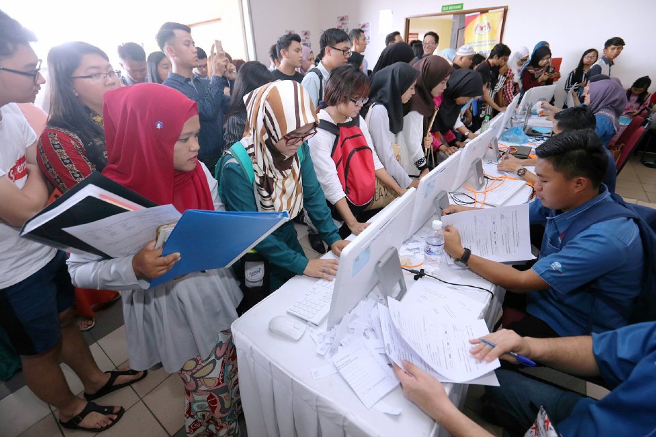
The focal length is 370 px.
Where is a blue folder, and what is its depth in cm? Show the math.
Pixel: (215, 240)
Endpoints: (151, 280), (286, 212)
Apparent span = sqrt((286 - 151)^2 + (280 - 212)^2) = 151 px
True span ≈ 35.0 cm
Depth = focal length * true span / apparent span = 370 * 35.0 / 151 = 85.8 cm
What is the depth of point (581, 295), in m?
1.104
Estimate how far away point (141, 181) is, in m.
0.859
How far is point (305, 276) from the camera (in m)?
1.119
